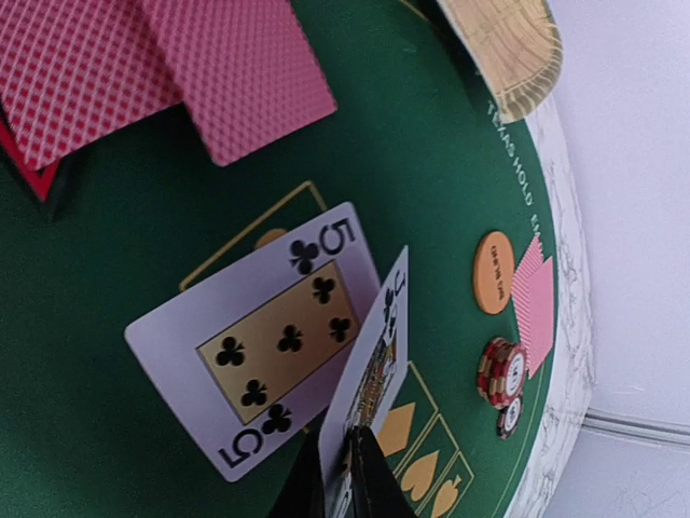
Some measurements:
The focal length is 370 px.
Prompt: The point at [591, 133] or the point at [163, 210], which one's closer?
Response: The point at [163, 210] is closer.

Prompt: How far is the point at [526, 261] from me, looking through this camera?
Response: The depth is 0.246 metres.

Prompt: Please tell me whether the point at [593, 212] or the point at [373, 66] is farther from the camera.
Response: Probably the point at [593, 212].

